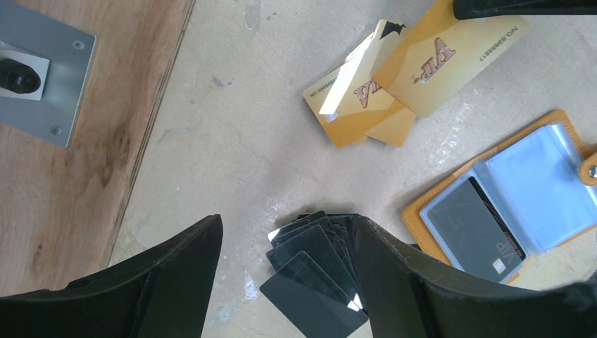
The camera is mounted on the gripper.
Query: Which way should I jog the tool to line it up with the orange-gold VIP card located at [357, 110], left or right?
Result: The answer is right.
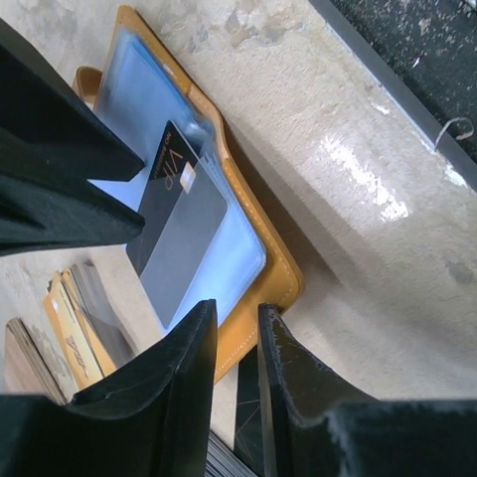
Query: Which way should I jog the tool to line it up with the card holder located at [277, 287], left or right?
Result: The answer is right.
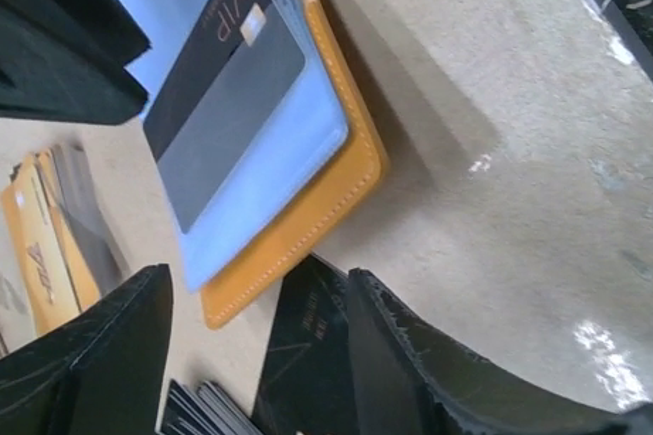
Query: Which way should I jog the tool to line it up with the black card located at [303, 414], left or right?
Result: The answer is right.
